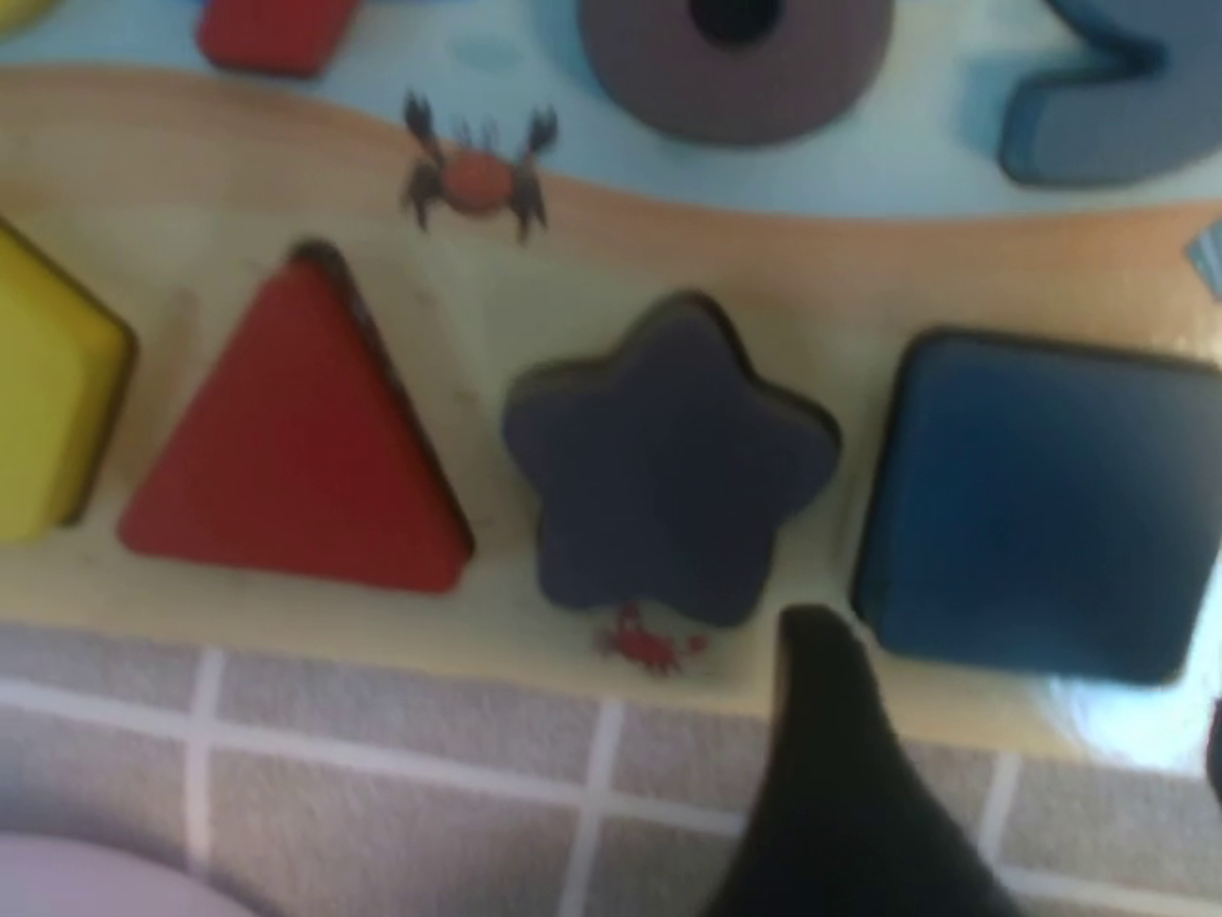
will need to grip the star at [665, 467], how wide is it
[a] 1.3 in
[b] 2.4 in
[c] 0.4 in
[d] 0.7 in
a

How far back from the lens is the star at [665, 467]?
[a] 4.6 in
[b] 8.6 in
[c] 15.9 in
a

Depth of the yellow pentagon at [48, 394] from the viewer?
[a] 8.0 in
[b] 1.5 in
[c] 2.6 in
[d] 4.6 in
d

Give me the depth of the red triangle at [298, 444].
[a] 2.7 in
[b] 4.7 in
b

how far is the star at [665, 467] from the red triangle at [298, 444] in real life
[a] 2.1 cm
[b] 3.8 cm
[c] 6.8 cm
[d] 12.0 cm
b

